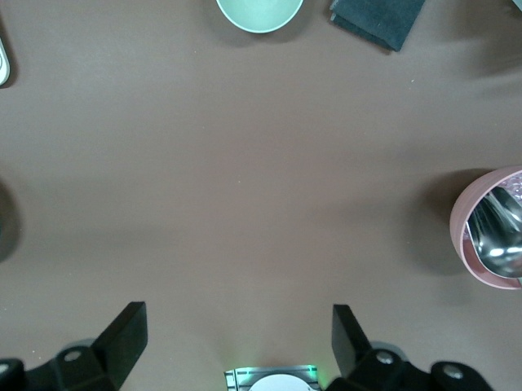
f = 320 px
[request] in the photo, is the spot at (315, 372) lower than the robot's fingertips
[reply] yes
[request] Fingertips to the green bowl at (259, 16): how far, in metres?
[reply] 0.422
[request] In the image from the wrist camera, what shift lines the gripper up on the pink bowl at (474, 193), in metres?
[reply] right 0.327, up 0.030
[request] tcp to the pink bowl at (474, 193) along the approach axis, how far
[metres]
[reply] 0.304
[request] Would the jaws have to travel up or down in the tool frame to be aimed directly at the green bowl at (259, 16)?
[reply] up
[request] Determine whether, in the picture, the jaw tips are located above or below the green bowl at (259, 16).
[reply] below
